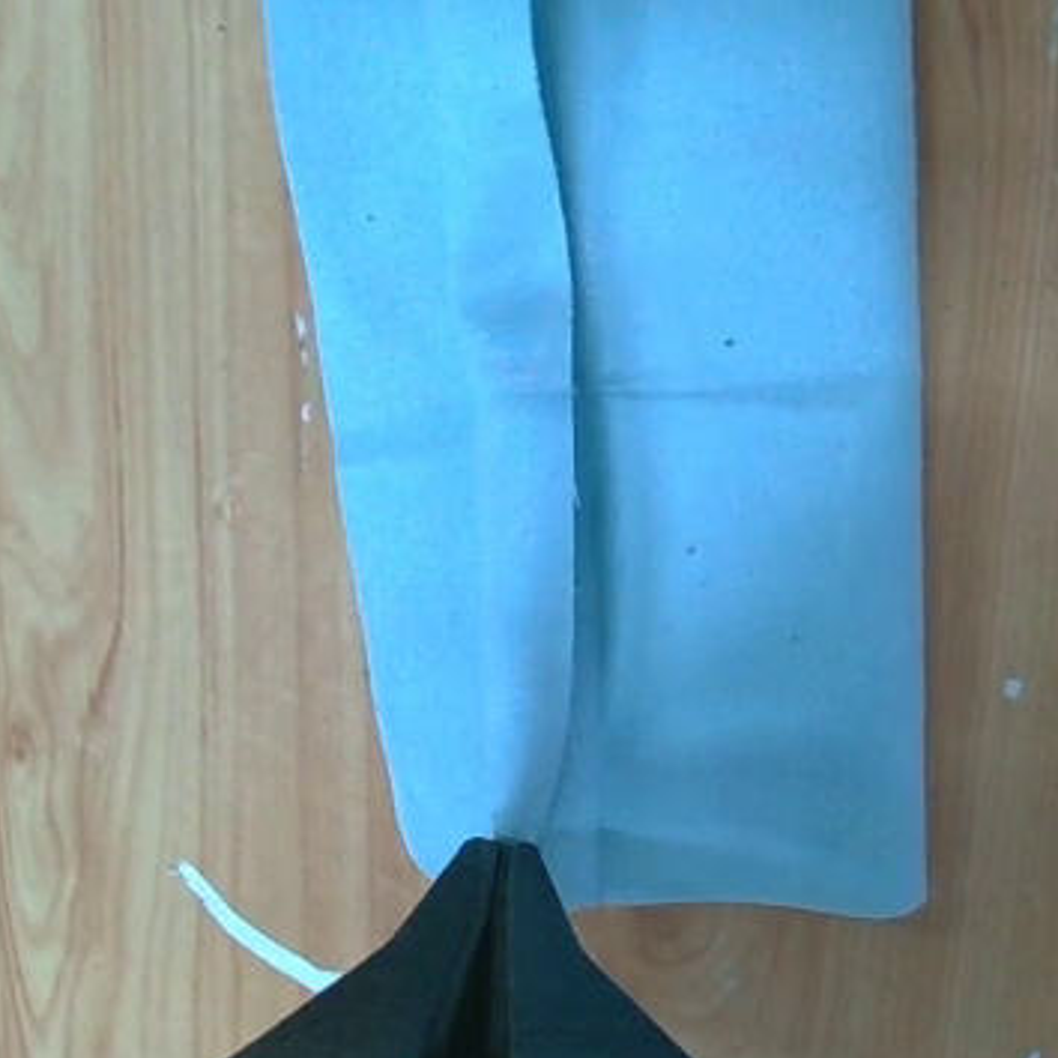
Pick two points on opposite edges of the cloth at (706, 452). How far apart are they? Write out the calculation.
Physical size ~ 6.6 cm
Edges: (340, 456), (920, 450)
Apparent size = sqrt((920 - 340)**2 + (456 - 450)**2) = 580 px
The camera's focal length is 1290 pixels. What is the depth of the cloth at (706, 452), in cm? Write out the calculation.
Depth = focal length * physical size / apparent size = 1290 * 6.6 / 580 = 14.7 cm
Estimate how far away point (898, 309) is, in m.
0.134
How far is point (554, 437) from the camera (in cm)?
14.5
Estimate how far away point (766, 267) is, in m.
0.136
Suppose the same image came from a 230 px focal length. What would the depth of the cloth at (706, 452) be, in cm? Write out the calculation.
Depth = focal length * physical size / apparent size = 230 * 6.6 / 580 = 2.6 cm
